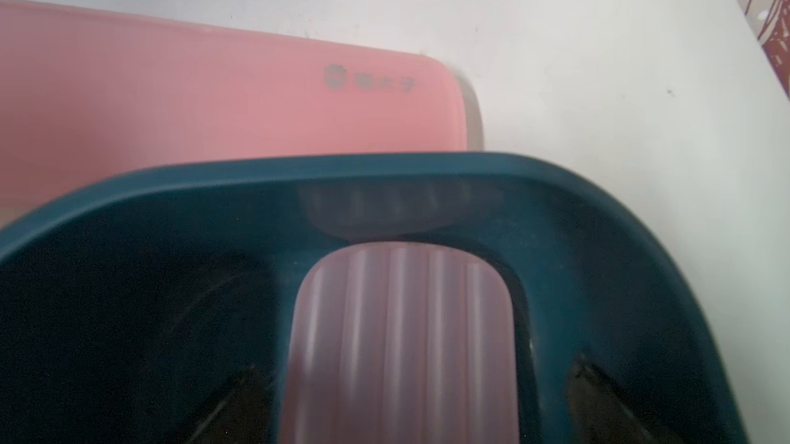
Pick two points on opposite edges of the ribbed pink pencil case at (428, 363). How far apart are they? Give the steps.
True size ≈ 7.2 cm
Edge pixels: (287, 363), (515, 363)
Size in pixels = 515 - 287 = 228 px
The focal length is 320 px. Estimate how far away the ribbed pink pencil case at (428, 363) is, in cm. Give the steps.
Distance = focal length · true size / size in pixels = 320 · 7.2 / 228 = 10.1 cm
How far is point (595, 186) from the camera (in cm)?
7.9
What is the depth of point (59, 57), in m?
0.121
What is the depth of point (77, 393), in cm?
8.4
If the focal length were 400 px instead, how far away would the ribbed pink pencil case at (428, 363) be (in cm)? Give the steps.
Distance = focal length · true size / size in pixels = 400 · 7.2 / 228 = 12.6 cm
